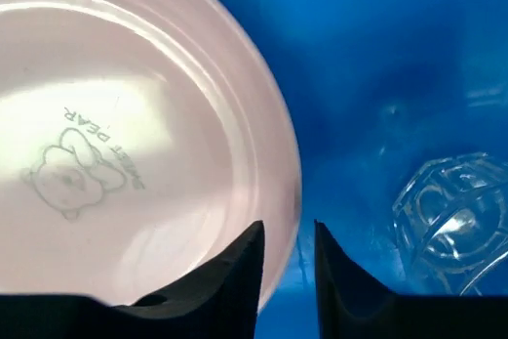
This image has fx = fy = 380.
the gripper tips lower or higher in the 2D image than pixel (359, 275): higher
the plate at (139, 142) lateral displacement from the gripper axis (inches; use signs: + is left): +2.5
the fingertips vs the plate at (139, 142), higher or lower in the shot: lower
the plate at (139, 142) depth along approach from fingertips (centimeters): 3.6
